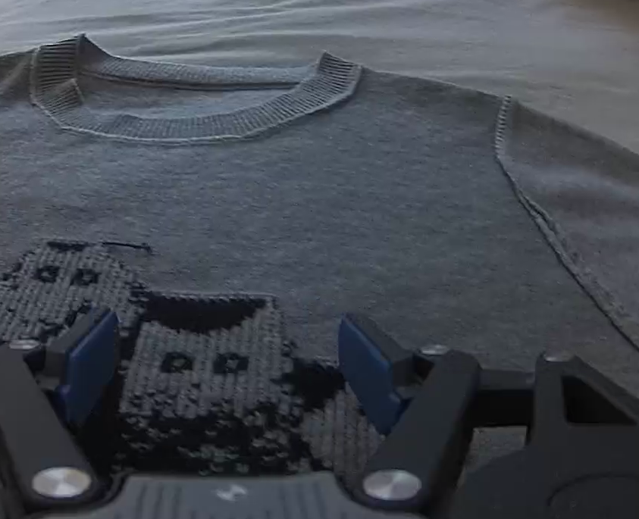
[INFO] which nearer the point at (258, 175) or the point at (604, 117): The point at (258, 175)
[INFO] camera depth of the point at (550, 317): 19.3 cm
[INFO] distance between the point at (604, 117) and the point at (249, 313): 25.8 cm
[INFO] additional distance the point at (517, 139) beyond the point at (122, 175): 4.0 cm
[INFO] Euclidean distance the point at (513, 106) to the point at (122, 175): 20.8 cm
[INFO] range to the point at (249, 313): 18.5 cm
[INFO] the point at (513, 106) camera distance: 29.0 cm
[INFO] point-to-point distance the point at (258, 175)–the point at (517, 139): 13.6 cm
